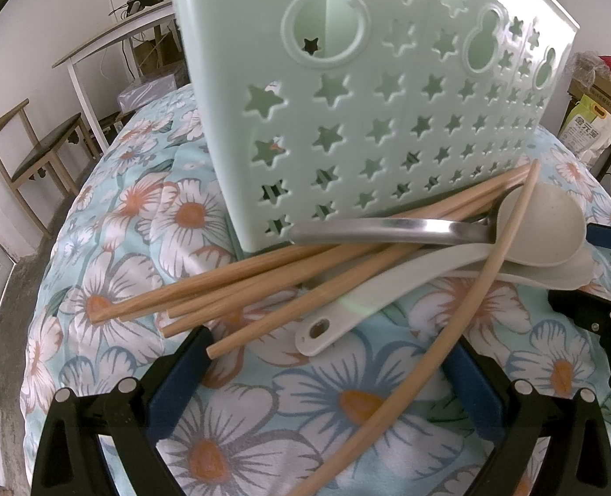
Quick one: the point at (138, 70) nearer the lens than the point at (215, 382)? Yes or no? No
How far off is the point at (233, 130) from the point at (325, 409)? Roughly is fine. 9cm
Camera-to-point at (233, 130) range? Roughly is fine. 6cm
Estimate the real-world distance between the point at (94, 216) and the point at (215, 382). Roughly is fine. 16cm
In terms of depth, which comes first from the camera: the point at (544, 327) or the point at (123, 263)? The point at (544, 327)
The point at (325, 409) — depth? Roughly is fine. 8cm
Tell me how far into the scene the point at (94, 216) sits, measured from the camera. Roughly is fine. 16cm
